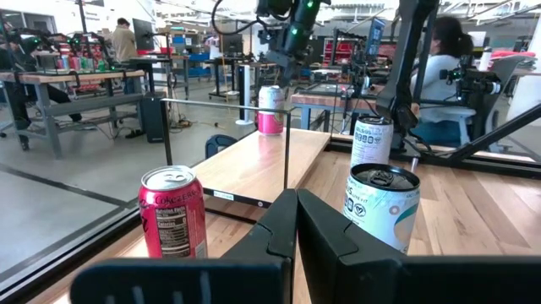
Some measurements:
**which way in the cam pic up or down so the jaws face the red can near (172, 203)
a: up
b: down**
b: down

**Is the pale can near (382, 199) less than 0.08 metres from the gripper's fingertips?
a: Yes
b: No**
b: No

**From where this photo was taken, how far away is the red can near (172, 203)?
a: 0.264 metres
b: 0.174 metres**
a: 0.264 metres

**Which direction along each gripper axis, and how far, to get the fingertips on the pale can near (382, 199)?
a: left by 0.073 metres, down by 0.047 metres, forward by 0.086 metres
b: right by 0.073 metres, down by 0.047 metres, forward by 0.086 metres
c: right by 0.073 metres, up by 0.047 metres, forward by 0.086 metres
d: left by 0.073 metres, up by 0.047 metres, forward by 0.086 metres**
b: right by 0.073 metres, down by 0.047 metres, forward by 0.086 metres

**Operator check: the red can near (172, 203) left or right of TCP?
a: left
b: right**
a: left

